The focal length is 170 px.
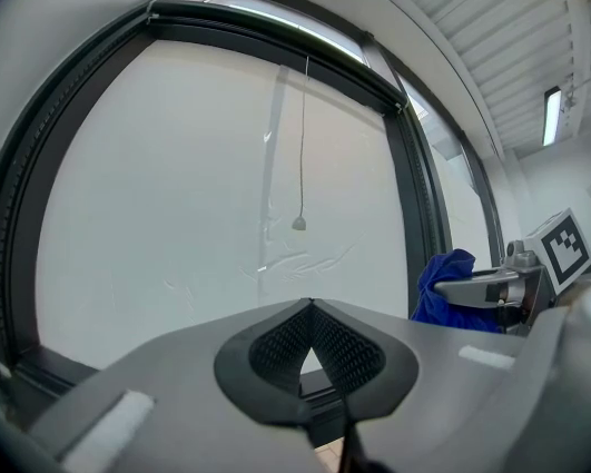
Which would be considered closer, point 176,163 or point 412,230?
point 176,163

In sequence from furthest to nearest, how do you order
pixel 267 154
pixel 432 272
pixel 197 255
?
1. pixel 267 154
2. pixel 197 255
3. pixel 432 272

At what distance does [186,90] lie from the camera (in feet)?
0.798

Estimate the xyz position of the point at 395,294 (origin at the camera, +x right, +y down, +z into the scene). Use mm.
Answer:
(250, 152, 378)

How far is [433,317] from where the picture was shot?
0.143m

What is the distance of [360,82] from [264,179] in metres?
0.445

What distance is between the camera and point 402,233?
42.6 cm

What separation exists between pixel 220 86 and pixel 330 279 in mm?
473

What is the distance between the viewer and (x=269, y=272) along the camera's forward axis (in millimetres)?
269

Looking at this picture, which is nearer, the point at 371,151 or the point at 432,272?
the point at 432,272

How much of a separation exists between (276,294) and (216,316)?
97 mm

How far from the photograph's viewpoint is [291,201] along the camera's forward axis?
0.992 ft

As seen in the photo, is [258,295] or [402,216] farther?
[402,216]

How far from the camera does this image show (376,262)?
1.199 ft

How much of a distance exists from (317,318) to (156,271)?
235 mm

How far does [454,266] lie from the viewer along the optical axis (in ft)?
0.497

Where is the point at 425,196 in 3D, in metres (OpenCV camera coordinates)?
(0.354, -0.104, 0.375)

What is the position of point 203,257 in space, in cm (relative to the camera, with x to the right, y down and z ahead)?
(-13.5, 3.2, 23.3)

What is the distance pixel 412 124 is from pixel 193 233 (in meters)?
0.696

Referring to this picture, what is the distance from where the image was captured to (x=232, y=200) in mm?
261

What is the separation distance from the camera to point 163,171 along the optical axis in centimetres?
22.1

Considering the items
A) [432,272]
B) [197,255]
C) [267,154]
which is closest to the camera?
[432,272]

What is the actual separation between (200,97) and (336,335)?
0.435m
